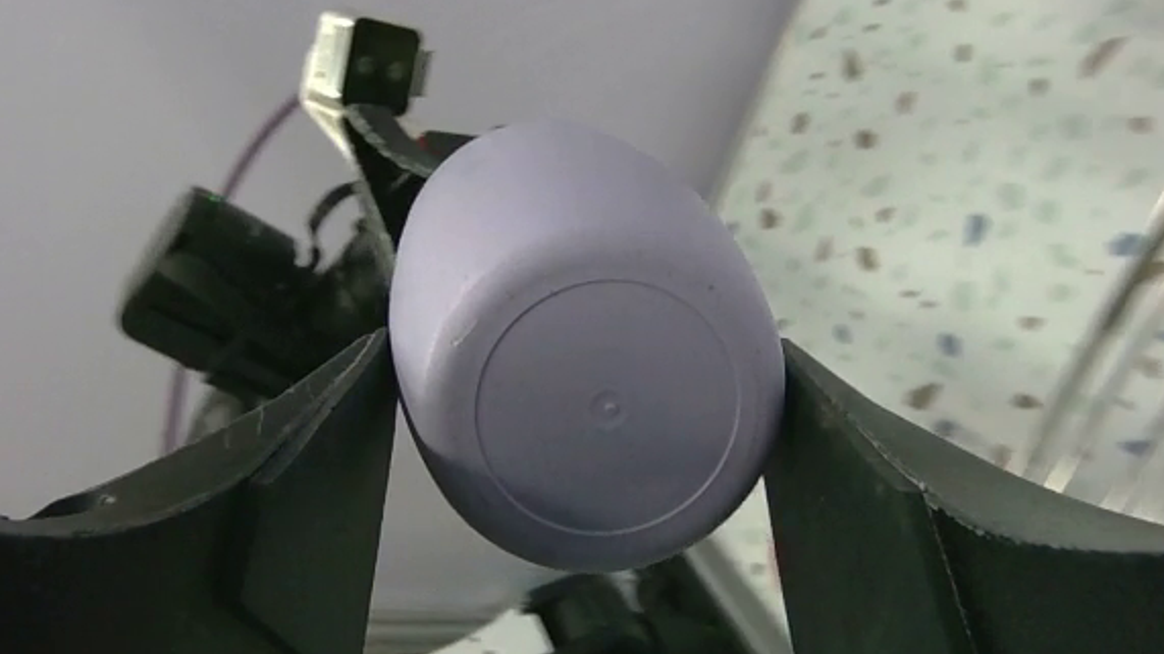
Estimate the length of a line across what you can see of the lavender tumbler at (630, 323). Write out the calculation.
Actual size: about 5.4 cm
Edges: (404, 412), (753, 276)
Size in the image = sqrt((753 - 404)^2 + (412 - 276)^2) = 375 px
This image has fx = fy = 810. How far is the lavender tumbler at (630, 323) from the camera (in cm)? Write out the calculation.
Depth = focal length * actual size / size in the image = 810 * 5.4 / 375 = 11.7 cm
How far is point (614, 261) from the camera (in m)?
0.108
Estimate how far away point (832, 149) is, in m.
0.616
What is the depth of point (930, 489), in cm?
7.8
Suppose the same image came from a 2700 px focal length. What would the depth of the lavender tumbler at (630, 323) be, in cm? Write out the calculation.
Depth = focal length * actual size / size in the image = 2700 * 5.4 / 375 = 38.9 cm
